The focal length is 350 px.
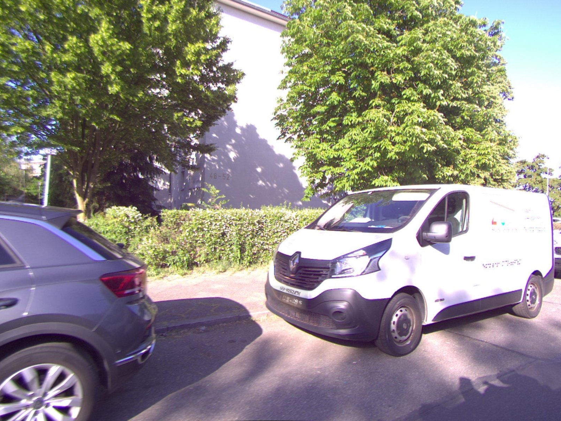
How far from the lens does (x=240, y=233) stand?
816cm

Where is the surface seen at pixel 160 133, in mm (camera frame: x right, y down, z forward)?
(-3630, -2228, 10327)

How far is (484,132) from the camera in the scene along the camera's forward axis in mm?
11167

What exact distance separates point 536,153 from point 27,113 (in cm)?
5530

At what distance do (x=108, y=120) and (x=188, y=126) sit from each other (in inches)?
99.5

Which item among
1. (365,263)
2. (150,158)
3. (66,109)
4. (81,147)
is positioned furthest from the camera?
(150,158)

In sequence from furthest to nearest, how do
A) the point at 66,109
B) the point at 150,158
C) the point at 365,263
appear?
the point at 150,158 > the point at 66,109 > the point at 365,263

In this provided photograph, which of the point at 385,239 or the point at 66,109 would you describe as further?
the point at 66,109

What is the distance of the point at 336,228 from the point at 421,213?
986 millimetres

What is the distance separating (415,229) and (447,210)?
134 centimetres

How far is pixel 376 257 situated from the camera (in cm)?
363

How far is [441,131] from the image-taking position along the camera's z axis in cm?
1012

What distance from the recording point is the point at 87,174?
34.1 feet

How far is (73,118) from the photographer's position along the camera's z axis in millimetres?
9331

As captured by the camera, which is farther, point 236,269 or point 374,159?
point 374,159

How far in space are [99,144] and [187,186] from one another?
985cm

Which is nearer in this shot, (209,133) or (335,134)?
(335,134)

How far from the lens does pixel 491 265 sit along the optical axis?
483 cm

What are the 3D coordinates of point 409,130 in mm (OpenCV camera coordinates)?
(3237, -1925, 8790)

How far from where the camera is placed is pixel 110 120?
10.4 metres

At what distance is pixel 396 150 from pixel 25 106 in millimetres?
9485

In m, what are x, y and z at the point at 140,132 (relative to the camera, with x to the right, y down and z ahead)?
(-4.95, -2.66, 12.09)

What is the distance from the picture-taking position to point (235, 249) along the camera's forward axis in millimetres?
8154
